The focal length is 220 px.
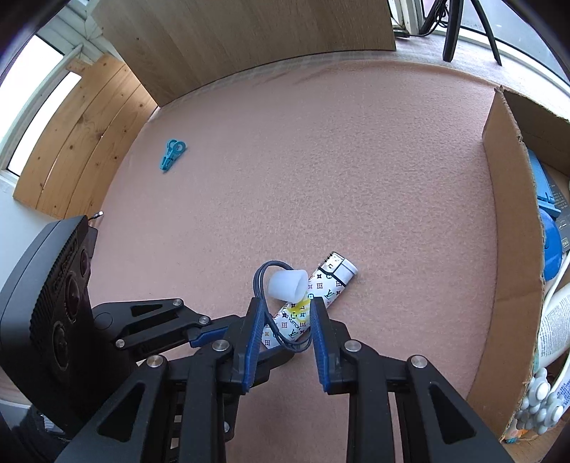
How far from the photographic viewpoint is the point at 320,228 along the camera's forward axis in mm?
164

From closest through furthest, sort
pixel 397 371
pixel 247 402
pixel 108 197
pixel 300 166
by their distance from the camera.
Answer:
1. pixel 397 371
2. pixel 247 402
3. pixel 300 166
4. pixel 108 197

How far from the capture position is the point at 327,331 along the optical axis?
0.277 feet

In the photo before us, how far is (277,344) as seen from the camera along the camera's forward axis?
5.15 inches

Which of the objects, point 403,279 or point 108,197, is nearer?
point 403,279

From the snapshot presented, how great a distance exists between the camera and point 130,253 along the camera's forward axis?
10.36 inches

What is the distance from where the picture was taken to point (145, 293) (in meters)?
0.225

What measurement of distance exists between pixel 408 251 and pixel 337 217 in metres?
0.058

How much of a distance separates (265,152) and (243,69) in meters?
0.259

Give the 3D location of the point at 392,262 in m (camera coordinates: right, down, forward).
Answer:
(0.072, 0.010, 0.137)

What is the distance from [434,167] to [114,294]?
1.405 feet

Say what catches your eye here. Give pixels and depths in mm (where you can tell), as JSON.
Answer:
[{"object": "white cap", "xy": [287, 284], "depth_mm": 134}, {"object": "dark blue cord", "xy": [259, 286]}, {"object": "cardboard box", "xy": [509, 213]}]

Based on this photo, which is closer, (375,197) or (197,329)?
(197,329)

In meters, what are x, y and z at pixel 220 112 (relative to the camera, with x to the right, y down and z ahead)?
(-0.097, -0.200, 0.273)

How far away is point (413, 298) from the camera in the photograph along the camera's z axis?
0.410ft

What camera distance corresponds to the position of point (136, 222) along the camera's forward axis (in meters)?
0.277

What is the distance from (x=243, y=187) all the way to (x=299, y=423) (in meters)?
0.212

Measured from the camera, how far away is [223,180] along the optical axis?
0.221 metres
